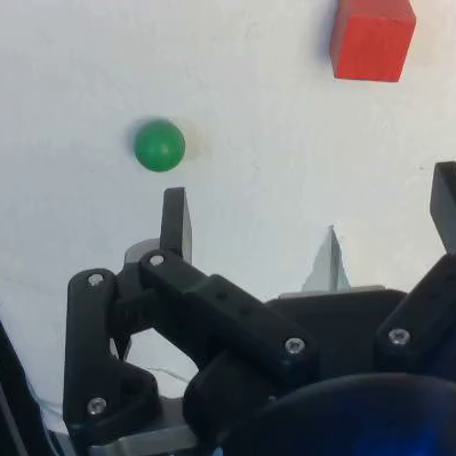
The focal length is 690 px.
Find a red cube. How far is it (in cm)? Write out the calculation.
Pixel: (374, 29)
Endpoints: (333, 37), (409, 41)
Apparent size = √((409 - 333)² + (41 - 37)²) = 76 px
True size ≈ 5.6 cm
Distance from the camera = focal length × true size / apparent size = 690 × 5.6 / 76 = 50.8 cm
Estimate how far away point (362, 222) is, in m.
0.69
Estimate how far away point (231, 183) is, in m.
0.66
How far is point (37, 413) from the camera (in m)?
1.11
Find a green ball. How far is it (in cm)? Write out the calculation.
Pixel: (160, 140)
Endpoints: (160, 120), (160, 170)
Apparent size = 170 - 120 = 50 px
True size ≈ 4.2 cm
Distance from the camera = focal length × true size / apparent size = 690 × 4.2 / 50 = 58.0 cm
